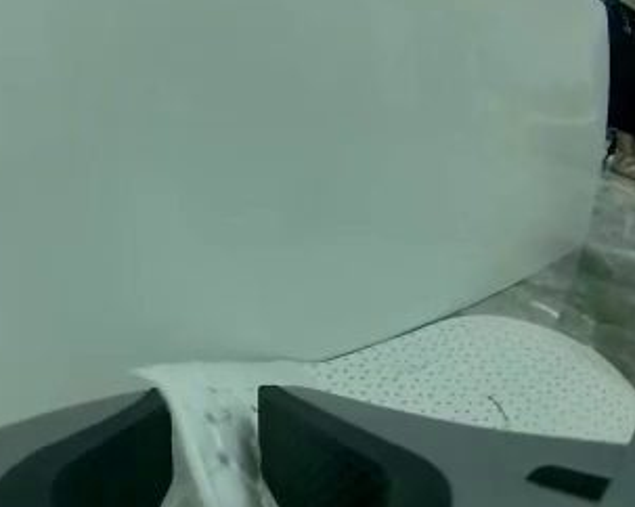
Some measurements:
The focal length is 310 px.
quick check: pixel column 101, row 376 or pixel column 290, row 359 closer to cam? Pixel column 101, row 376
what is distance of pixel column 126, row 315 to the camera Approx. 25.0cm
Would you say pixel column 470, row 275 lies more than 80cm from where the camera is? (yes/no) No
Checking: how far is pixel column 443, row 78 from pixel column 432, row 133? Approx. 6.2cm
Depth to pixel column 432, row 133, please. Approx. 34.9cm
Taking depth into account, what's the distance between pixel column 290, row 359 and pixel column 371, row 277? Approx. 13.3cm
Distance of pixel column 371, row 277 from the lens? Approx. 38.0cm
